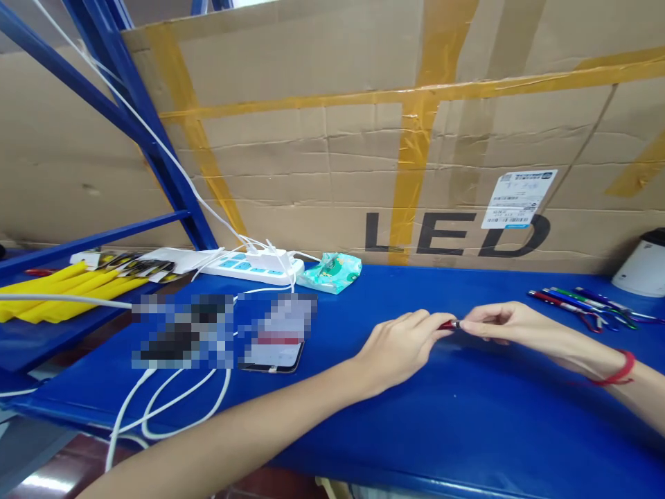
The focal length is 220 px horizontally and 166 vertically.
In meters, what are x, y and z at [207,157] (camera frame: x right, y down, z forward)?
(-0.238, -0.231, 0.413)

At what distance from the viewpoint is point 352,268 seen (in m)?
0.465

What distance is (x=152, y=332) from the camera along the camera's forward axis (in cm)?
29.3

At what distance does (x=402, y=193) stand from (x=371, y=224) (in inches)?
3.88

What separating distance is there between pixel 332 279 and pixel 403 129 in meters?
0.350

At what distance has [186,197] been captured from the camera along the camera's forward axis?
0.456 m

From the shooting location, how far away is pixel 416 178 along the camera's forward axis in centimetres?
38.2

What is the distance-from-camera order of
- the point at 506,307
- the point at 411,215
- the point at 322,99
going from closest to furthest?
the point at 506,307
the point at 322,99
the point at 411,215

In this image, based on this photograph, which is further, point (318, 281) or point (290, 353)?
point (318, 281)

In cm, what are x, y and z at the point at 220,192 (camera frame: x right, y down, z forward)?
(-23.5, -15.9, 45.8)

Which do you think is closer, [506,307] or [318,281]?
[506,307]

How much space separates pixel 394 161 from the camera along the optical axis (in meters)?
0.369

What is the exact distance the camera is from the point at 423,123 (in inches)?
12.94

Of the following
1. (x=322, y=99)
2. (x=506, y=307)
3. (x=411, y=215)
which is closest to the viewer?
(x=506, y=307)

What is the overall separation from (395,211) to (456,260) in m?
0.199

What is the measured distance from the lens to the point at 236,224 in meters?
0.502

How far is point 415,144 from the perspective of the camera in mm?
347

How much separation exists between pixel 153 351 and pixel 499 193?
0.617 metres

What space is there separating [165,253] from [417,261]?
2.032ft

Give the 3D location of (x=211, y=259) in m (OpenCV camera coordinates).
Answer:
(-0.271, 0.029, 0.488)

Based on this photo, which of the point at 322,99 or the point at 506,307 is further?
the point at 322,99

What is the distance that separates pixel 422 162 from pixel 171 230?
0.637 metres

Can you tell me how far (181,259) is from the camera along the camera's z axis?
51.3cm
